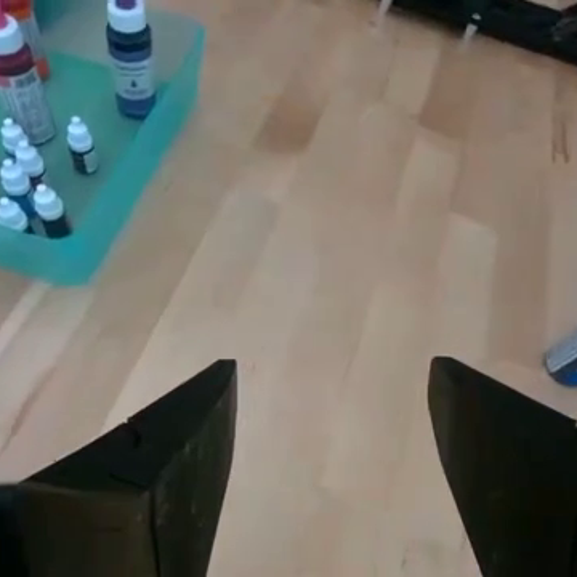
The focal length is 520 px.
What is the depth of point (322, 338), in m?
0.381
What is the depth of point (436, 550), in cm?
31.5
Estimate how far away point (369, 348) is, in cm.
38.2
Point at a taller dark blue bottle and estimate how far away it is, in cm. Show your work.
Location: (130, 58)
Edge pixels: (112, 60), (151, 58)
Span in pixels = sqrt((151 - 112)^2 + (60 - 58)^2) = 39 px
Physical span: about 3.1 cm
Depth = focal length * physical span / span in pixels = 520 * 3.1 / 39 = 41.3 cm
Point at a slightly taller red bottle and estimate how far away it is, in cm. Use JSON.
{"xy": [13, 80], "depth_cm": 37.9}
